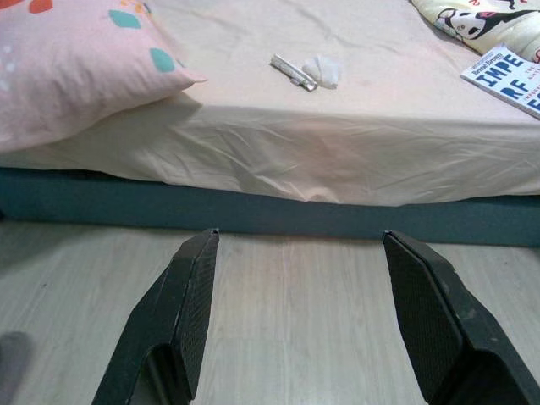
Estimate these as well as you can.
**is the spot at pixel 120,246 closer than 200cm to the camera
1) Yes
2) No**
1) Yes

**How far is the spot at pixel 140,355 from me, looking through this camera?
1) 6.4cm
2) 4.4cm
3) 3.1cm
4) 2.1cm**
1) 6.4cm

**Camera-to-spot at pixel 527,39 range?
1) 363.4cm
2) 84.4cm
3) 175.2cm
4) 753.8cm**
2) 84.4cm

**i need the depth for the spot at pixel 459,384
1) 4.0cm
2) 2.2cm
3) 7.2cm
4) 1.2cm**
3) 7.2cm

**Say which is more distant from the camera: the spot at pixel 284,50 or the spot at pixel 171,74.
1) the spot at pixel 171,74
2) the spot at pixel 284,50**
2) the spot at pixel 284,50

